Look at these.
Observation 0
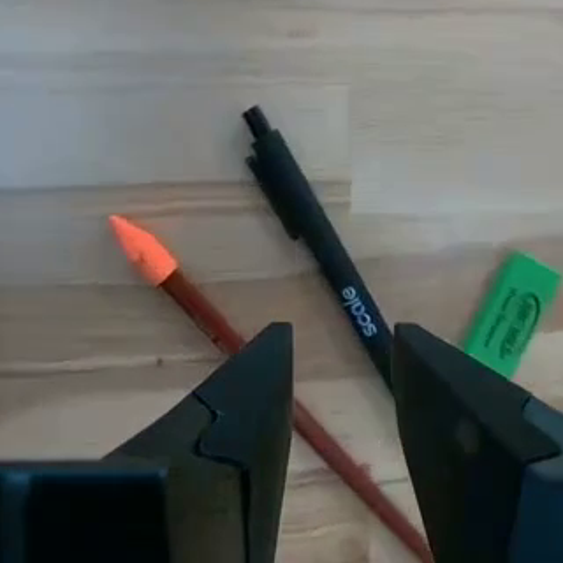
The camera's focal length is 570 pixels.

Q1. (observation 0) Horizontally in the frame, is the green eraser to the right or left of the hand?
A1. right

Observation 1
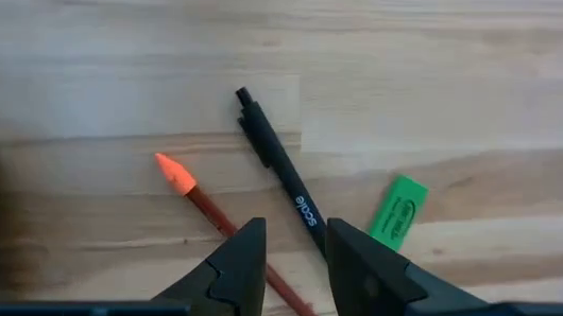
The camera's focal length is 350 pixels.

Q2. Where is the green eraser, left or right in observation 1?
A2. right

